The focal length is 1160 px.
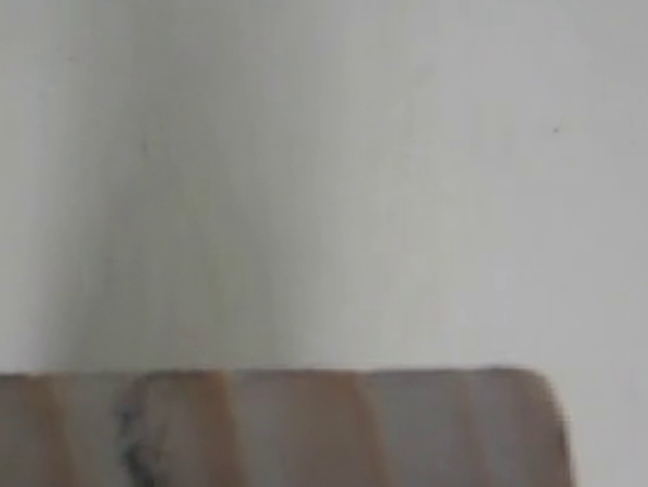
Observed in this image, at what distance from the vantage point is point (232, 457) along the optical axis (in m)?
0.094

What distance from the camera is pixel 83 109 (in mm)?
346

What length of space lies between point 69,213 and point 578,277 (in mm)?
157

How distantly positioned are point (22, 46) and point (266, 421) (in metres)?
0.279

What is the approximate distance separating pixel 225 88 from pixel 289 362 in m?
0.091

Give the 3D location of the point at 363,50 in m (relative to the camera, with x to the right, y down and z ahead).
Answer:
(0.013, -0.063, 0.385)

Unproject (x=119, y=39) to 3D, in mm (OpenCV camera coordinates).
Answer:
(-63, -63, 360)

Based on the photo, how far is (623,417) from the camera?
351 millimetres

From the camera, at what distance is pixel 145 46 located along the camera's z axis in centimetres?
36.2

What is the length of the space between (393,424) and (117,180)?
0.831 feet

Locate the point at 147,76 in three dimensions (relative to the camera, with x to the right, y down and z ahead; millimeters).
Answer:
(-54, -51, 357)

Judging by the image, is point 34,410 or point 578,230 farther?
point 578,230

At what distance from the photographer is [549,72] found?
1.321ft

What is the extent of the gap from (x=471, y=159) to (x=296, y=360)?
0.308 ft

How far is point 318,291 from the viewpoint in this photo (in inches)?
13.44

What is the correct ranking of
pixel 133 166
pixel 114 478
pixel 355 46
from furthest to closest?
pixel 355 46 → pixel 133 166 → pixel 114 478

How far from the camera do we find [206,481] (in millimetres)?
93

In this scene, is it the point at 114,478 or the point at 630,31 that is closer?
the point at 114,478

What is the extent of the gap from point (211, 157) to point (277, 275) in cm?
4.2

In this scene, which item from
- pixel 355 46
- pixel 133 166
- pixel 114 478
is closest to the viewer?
pixel 114 478

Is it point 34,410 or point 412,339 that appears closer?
point 34,410

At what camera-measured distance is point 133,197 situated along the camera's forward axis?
13.30 inches

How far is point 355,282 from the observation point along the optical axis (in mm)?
346
